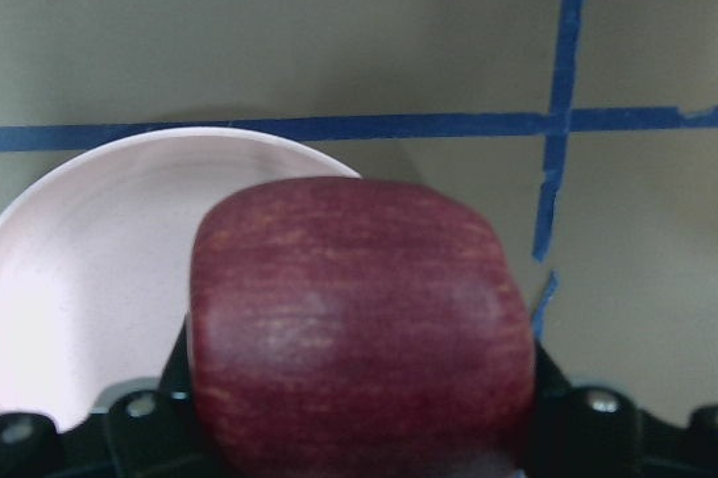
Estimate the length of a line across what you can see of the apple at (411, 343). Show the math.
Actual span ≈ 6.5 cm
Edge pixels: (189, 343), (532, 343)
Span in the image = 532 - 189 = 343 px
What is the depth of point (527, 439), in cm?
12.0
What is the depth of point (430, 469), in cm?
10.7
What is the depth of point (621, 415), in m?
0.102
